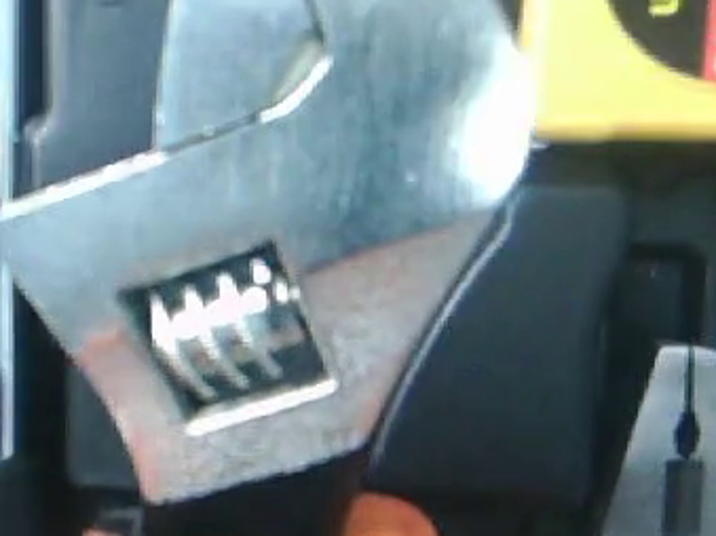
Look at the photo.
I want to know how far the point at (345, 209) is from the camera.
3.6 inches

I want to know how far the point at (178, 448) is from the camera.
3.9 inches

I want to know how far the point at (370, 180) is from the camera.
3.6 inches

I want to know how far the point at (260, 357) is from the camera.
3.7 inches

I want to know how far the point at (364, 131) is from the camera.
3.5 inches

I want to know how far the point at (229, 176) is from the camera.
3.6 inches

